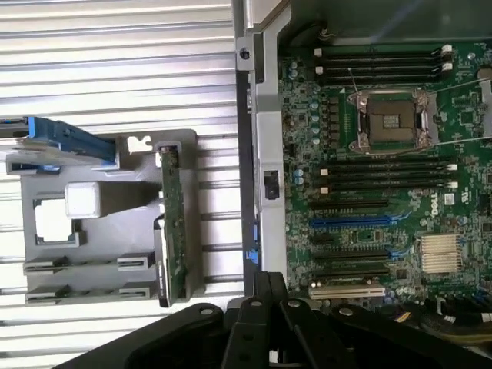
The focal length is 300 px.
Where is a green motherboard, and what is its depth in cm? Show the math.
Position in the image: (387, 130)
Endpoints: (384, 45), (392, 302)
Size in pixels = √((392 − 384)² + (302 − 45)²) = 257 px
True size ≈ 30.1 cm
Distance = focal length × true size ÷ size in pixels = 300 × 30.1 ÷ 257 = 35.1 cm
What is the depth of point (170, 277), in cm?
30.1
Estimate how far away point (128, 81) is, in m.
0.37
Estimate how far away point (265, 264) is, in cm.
20.6
